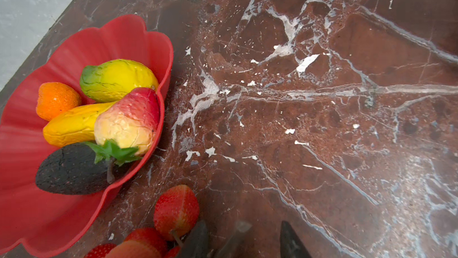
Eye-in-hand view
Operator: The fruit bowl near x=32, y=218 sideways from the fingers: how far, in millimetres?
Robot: Left by 205 mm
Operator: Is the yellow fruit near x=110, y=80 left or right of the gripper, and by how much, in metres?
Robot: Left by 0.142 m
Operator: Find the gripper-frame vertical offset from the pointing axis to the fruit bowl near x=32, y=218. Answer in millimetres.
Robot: Down by 71 mm
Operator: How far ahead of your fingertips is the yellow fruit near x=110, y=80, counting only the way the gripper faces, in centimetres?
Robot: 14.4 cm
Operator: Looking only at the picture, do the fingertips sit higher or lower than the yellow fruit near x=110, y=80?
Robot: Lower
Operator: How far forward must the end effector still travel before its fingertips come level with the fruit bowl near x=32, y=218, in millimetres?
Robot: 68 mm
